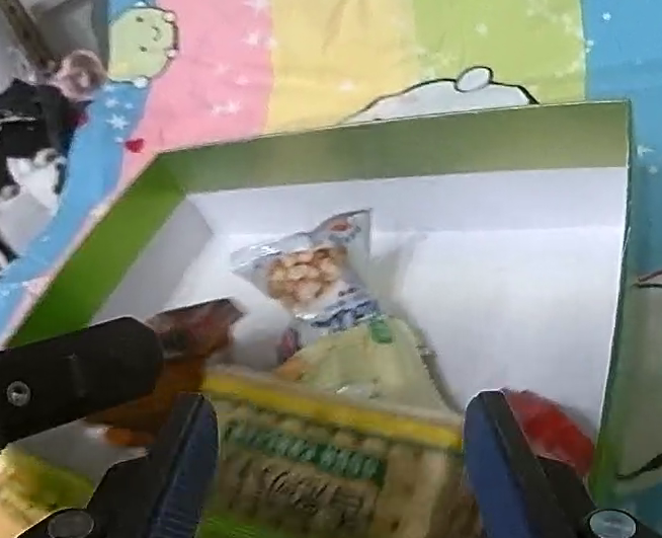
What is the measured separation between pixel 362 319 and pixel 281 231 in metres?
0.13

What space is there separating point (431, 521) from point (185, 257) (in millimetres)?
257

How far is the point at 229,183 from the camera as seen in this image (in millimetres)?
361

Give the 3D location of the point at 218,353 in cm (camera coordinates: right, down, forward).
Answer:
(-4.5, 3.4, 24.8)

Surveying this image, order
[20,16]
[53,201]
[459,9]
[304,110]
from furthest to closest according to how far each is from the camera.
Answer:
[20,16] > [53,201] > [304,110] > [459,9]

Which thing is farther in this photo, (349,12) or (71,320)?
(349,12)

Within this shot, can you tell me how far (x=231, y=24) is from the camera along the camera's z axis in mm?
497

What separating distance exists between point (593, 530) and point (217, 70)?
49.9 cm

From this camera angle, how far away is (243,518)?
19.2 centimetres

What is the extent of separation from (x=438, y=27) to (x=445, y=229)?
0.19 metres

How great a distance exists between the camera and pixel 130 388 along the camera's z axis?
13.3cm

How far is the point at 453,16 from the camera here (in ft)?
1.39

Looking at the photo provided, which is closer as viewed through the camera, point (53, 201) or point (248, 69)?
point (248, 69)

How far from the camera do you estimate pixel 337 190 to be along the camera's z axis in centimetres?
33.2

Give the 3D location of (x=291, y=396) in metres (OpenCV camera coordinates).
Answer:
(-0.014, 0.043, 0.208)

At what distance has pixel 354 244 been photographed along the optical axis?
28.2 cm

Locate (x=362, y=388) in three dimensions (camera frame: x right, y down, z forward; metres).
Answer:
(0.012, 0.044, 0.228)

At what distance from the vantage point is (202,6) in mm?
506

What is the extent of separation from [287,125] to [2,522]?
348mm

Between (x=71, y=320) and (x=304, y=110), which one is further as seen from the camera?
(x=304, y=110)

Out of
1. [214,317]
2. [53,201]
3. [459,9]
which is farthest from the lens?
[53,201]

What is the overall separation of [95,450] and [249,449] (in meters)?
0.12

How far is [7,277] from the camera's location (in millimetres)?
452
